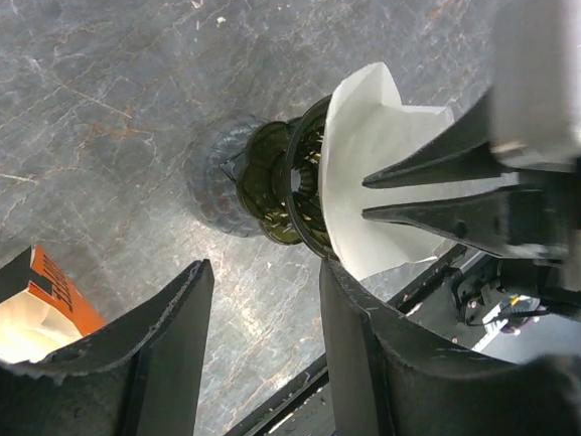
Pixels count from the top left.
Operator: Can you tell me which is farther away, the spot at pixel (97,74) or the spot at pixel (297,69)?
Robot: The spot at pixel (297,69)
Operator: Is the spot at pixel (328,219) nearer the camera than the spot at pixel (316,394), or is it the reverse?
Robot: The spot at pixel (328,219)
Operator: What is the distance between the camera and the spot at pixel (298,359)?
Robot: 0.463 metres
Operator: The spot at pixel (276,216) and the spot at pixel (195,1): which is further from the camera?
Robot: The spot at pixel (195,1)
